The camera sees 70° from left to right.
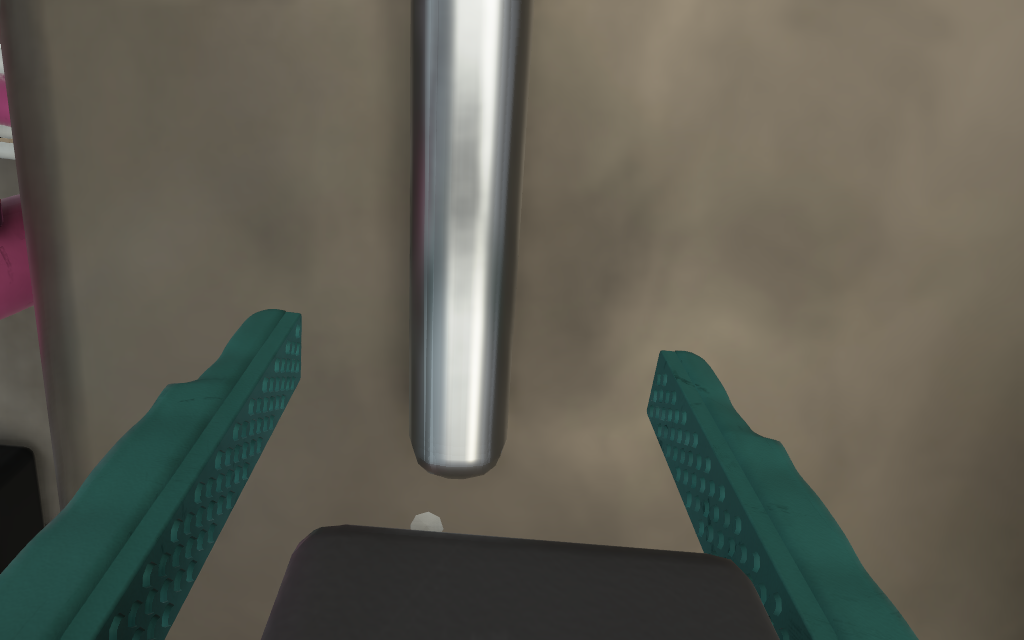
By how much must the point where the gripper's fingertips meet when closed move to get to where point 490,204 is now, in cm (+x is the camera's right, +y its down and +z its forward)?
(0.3, -3.5, -0.8)

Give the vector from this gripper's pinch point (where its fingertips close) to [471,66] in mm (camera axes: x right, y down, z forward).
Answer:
(-1, -62, -20)

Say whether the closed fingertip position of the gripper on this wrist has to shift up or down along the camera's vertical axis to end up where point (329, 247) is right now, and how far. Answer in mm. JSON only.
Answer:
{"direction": "up", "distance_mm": 29}

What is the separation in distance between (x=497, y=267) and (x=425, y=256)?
17 mm

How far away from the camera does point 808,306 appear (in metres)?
0.197

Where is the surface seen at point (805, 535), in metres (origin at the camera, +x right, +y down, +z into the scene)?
(0.043, 0.032, 0.107)

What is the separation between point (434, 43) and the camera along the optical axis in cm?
14.7

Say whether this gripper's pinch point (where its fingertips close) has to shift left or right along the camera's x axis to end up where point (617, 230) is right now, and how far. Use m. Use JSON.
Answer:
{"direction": "right", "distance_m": 0.035}

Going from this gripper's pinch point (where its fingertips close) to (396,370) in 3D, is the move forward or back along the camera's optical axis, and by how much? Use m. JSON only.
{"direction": "forward", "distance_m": 0.033}

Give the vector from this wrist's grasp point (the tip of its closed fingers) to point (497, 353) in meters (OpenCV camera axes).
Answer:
(0.004, -0.002, 0.008)

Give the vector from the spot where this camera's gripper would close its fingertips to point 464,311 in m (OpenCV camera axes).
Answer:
(-0.004, -0.012, 0.000)

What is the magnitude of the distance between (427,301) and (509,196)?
0.101 feet

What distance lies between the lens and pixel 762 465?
12.4cm

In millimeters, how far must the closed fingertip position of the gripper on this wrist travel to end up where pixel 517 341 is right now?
32

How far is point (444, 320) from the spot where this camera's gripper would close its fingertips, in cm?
1.3

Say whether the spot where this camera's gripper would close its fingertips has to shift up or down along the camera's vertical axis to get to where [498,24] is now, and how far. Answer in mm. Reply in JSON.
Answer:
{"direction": "up", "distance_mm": 69}

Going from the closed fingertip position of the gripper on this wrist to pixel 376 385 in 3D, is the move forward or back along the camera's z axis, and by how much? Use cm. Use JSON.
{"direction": "forward", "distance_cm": 3.4}

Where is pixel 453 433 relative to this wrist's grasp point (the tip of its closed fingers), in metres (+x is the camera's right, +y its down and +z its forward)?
(-0.007, 0.018, 0.012)

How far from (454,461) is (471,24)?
0.336 ft

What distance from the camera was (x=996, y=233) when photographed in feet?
0.626
